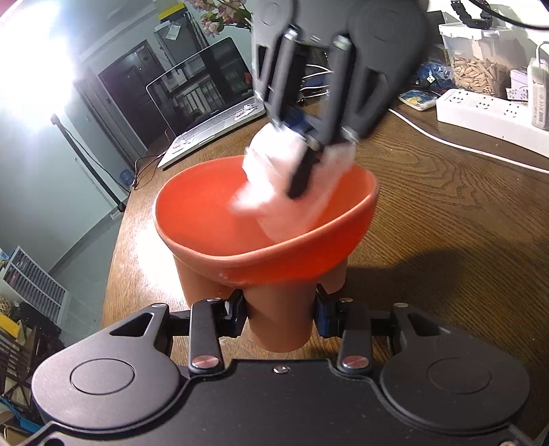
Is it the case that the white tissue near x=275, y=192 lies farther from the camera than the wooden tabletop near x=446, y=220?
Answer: No.
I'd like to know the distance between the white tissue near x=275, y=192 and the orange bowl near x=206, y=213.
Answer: 4.9 cm.
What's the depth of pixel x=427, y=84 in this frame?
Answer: 34.5 cm.
